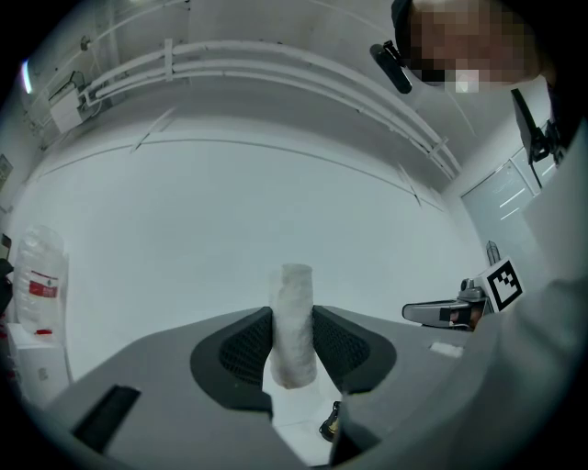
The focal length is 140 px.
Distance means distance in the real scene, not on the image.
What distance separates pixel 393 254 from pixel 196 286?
38.52 inches

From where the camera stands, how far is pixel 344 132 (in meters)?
1.358

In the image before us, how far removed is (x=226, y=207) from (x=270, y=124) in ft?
3.234

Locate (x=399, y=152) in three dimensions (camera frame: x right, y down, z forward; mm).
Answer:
(1617, -1249, 1624)

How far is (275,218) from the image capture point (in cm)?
61.6

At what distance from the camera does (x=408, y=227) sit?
2.843 ft

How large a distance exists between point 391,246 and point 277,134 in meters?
1.158

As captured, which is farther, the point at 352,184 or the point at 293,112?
the point at 293,112

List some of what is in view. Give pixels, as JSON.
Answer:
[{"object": "white fuzzy roll", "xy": [294, 323]}]

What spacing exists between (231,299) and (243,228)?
283 mm

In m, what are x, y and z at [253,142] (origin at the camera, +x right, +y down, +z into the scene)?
(-0.270, -0.624, 0.820)

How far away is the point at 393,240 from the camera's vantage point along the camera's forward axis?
75.7 cm

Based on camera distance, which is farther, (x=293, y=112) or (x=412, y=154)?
(x=412, y=154)

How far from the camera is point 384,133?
1.723m

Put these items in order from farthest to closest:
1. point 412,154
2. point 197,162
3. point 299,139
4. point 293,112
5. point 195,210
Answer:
point 412,154 → point 293,112 → point 299,139 → point 197,162 → point 195,210

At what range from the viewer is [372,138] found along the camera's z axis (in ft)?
4.971

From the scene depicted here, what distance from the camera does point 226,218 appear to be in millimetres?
557

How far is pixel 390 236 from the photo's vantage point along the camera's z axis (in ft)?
2.506
